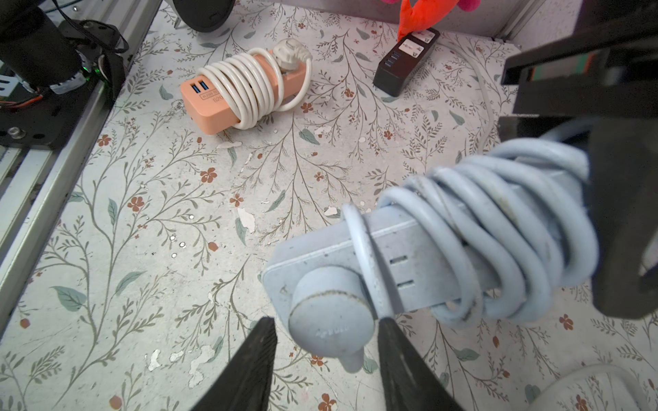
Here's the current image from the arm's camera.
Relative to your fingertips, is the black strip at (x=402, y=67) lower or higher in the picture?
higher
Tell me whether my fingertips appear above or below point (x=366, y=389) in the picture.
above
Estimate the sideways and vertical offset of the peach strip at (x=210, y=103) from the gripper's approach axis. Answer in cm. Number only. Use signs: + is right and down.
-13.0, -6.5
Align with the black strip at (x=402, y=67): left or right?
right
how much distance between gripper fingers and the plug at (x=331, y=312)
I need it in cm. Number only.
1.2
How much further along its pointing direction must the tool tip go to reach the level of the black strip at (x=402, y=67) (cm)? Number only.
35.0
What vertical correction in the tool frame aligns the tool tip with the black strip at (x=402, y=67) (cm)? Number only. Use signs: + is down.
-10.2
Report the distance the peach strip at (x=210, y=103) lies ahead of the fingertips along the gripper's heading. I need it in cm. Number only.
20.8
